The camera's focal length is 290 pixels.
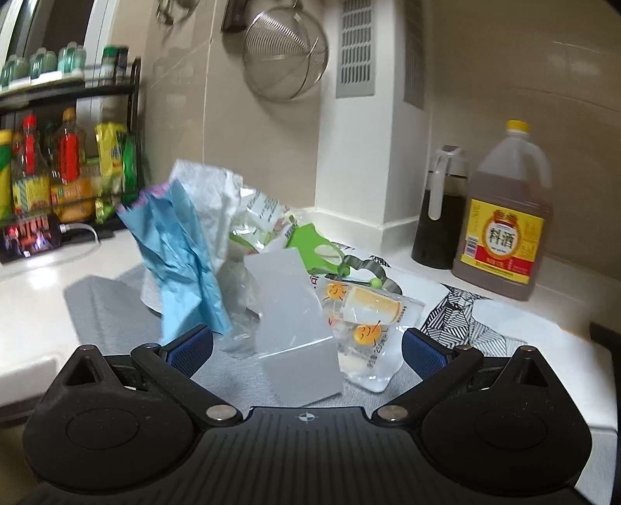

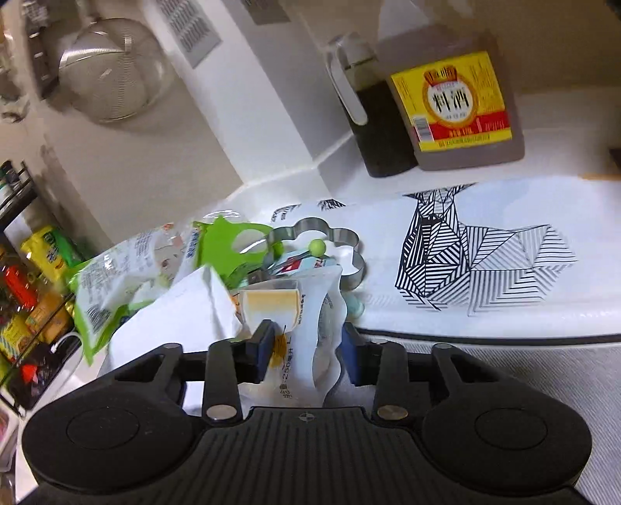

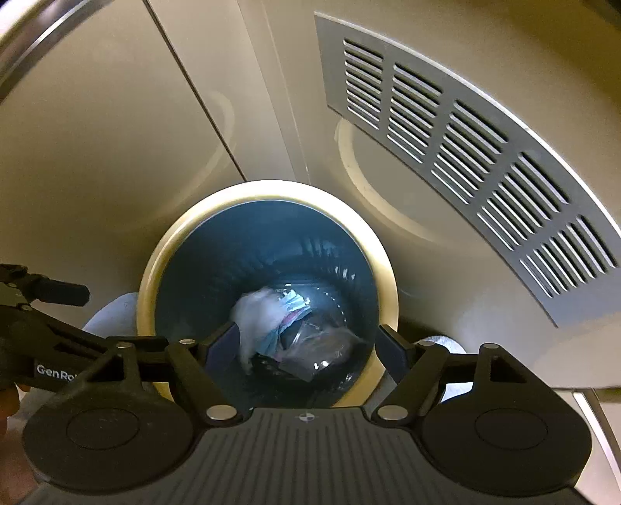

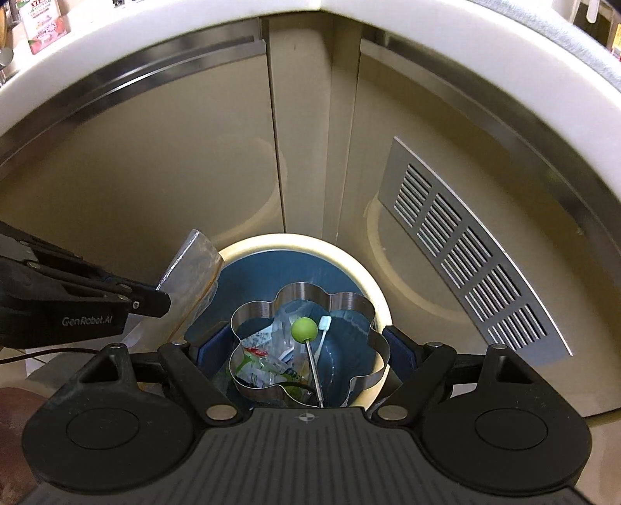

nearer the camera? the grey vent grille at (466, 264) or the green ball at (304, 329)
green ball
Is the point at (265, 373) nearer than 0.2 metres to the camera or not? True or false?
false
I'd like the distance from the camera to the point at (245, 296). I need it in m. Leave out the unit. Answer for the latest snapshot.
0.484
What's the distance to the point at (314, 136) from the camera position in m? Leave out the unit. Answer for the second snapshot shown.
0.355
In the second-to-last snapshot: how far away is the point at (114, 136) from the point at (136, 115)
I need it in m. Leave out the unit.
0.027
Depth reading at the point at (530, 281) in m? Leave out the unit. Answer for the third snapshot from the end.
0.124
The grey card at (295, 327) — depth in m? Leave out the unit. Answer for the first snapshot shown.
0.155
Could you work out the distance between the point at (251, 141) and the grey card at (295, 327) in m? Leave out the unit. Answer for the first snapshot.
0.332
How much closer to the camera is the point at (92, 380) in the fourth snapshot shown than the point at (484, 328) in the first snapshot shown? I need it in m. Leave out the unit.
0.181
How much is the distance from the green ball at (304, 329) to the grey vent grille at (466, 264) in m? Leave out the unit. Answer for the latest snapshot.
0.155
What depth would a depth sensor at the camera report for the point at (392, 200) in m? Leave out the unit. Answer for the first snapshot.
0.444
